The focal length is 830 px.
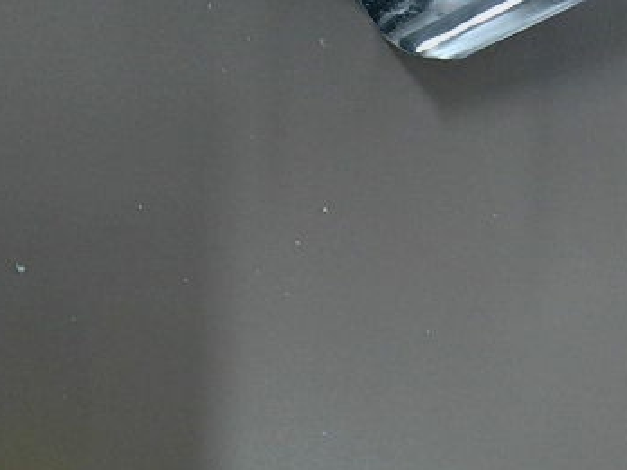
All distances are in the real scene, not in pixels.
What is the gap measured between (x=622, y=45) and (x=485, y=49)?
0.052 meters

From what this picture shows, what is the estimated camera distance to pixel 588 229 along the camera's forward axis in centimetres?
31.9

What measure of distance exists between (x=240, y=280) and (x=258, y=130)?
0.190 feet

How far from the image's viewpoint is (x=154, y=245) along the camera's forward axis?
1.070 ft

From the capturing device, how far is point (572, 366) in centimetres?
32.1

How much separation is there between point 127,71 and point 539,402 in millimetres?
205

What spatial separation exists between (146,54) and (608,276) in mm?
197

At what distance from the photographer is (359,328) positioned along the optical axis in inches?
12.73

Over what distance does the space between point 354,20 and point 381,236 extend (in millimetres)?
83

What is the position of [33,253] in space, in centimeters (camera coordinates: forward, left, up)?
(32.8, 10.8, -0.7)

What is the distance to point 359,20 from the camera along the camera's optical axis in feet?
1.052

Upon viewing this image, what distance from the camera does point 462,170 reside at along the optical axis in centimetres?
32.0

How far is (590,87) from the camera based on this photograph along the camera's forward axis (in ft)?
1.042

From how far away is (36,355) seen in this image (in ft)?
1.079

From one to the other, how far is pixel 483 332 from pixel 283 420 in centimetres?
8.6

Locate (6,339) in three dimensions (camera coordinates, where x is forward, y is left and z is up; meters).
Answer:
(0.329, 0.120, -0.041)

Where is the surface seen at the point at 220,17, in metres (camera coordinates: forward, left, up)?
(0.323, 0.035, 0.082)

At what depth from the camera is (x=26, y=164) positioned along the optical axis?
0.328 metres
